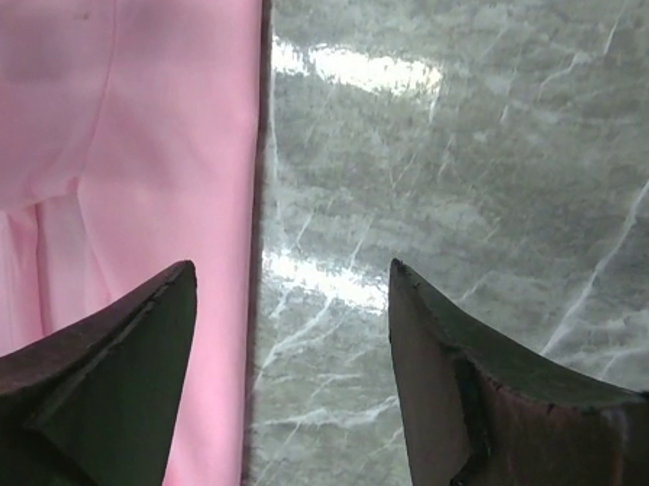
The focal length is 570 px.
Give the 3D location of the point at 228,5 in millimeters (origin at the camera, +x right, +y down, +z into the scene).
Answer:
(-39, -96, 221)

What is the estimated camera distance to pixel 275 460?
0.263 meters

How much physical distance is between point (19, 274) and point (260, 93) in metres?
0.170

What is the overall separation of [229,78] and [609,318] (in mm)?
168

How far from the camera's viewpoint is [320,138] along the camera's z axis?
0.221 metres

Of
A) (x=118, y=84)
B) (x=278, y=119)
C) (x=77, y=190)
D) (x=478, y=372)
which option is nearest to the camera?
(x=478, y=372)

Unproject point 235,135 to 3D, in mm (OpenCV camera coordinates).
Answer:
(-37, -45, 233)

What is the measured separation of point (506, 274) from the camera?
0.208 m

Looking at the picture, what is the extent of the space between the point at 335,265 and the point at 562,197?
8.8 centimetres

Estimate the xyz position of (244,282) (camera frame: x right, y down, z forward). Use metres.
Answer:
(-0.035, 0.017, 0.248)

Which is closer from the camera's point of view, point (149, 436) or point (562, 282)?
point (149, 436)

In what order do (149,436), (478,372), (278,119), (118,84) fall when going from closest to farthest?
(478,372) → (149,436) → (278,119) → (118,84)

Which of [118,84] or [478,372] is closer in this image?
[478,372]

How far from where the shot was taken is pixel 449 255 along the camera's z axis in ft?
0.700

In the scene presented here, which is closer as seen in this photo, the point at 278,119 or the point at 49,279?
the point at 278,119

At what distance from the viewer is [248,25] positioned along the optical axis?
22.0cm

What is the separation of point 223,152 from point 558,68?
0.132 m

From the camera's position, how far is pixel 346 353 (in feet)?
0.781

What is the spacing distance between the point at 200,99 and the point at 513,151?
0.127 meters

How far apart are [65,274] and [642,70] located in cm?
26.3

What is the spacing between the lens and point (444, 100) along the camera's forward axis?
201 mm

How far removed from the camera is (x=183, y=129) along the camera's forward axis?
24.1 cm

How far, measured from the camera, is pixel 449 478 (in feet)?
0.271
